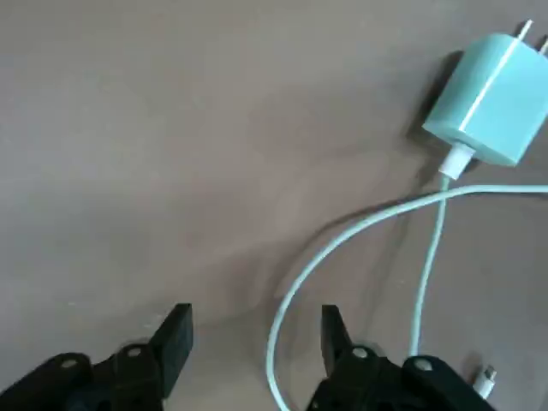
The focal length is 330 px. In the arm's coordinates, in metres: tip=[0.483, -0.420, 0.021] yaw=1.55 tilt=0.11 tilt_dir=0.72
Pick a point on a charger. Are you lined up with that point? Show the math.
Charger: at (490, 111)
Spot straight below the gripper: (257, 293)
Offset right in the picture ~ 0.101 m
Offset up in the picture ~ 0.093 m
Picture right, in the arm's axes = (cos(yaw), sin(yaw)) = (cos(1.55), sin(1.55)) = (0.021, 1.000)
Picture up, in the arm's axes = (-sin(yaw), cos(yaw)) = (-1.000, 0.021)
Move = offset right * picture right + offset up * picture up = 0.101 * (0.021, 1.000) + 0.093 * (-1.000, 0.021) = (-0.091, 0.103) m
Goal = tip + move = (0.483, -0.420) + (-0.091, 0.103) = (0.392, -0.317) m
Length of the move = sqrt((-0.091)**2 + 0.103**2) = 0.137 m
Lined up (within 0.02 m)? 0.137 >= 0.02, so no
